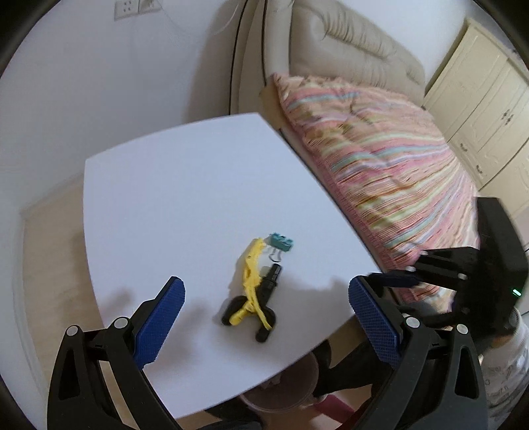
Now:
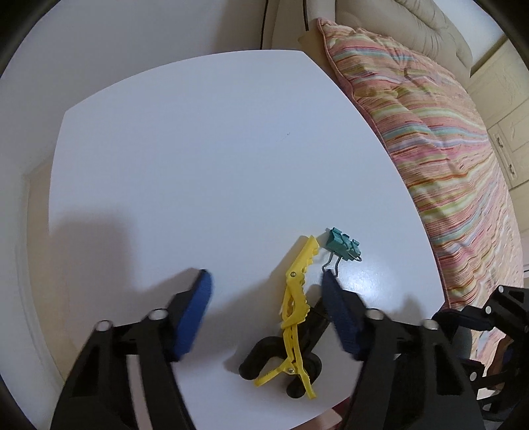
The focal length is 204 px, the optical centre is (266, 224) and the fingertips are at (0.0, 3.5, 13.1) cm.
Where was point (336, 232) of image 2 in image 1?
[276, 235]
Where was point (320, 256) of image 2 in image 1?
[267, 249]
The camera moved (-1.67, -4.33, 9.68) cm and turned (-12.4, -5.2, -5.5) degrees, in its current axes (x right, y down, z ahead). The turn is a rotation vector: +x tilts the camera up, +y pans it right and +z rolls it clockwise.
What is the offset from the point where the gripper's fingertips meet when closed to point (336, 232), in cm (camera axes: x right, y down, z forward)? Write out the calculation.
Match in image 1: (276, 235)
Lens distortion: too large to triangulate
Depth by eye ≈ 14.0 cm
Right of the camera ≈ 5.0 cm
Down from the camera ≈ 0.6 cm
Offset = (right, down, depth) − fingertips = (5.0, 0.6, 14.0) − (0.0, 3.5, 13.1) = (5.0, -2.9, 0.9) cm
Would closing now pinch that exact spot? no
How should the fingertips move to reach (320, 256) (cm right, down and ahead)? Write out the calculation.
Match in image 1: (267, 249)
Lens distortion: small
With the camera's turn undone = (267, 249) rotated by (12.4, 5.2, 5.5) degrees = (285, 206)
Shift in y = 206 − 256 = -50 px
Pixels from centre = 206 − 224 = -18 px
Depth = (focal length × move down − pixels from centre × move ahead) / shift = (204 × (-4.33) − (-18) × 9.68) / (-50) = (-883.32 − (-174.24)) / (-50) = -709.08 / (-50) = 14.2 cm
Right of the camera ≈ 3.9 cm
Down from the camera ≈ 2.3 cm
Offset = (right, down, depth) − fingertips = (3.9, 2.3, 14.2) − (0.0, 3.5, 13.1) = (3.9, -1.2, 1.1) cm
Would closing now pinch that exact spot? maybe
